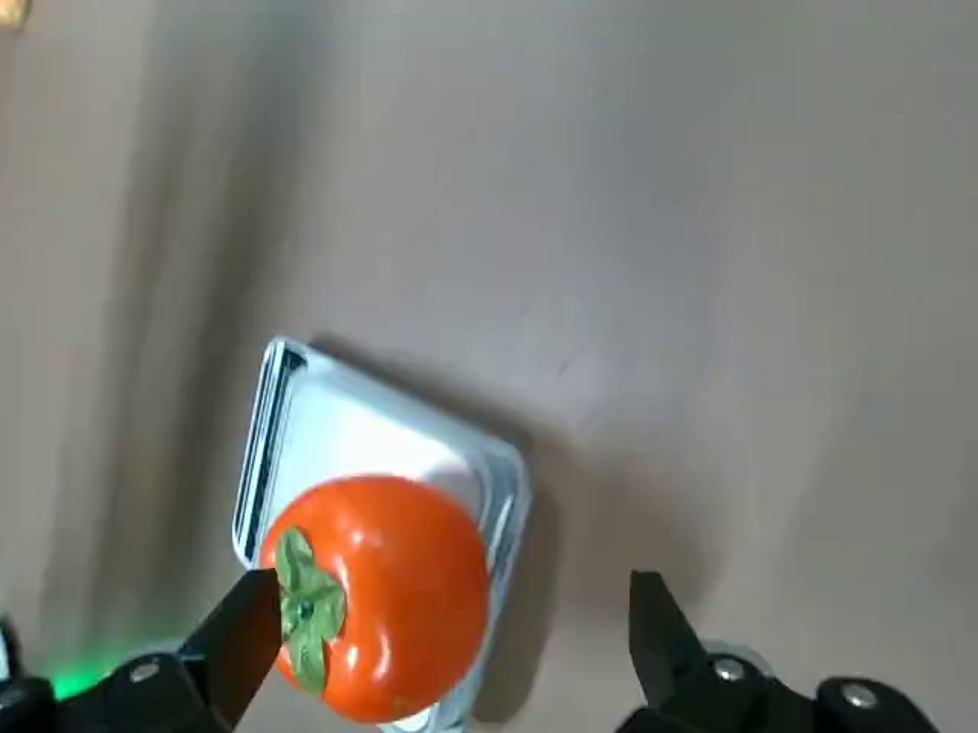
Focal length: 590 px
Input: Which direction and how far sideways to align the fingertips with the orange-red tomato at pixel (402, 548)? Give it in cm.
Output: Around 2.1 centimeters to the left.
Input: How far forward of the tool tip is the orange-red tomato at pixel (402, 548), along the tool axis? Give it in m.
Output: 0.037 meters or so.
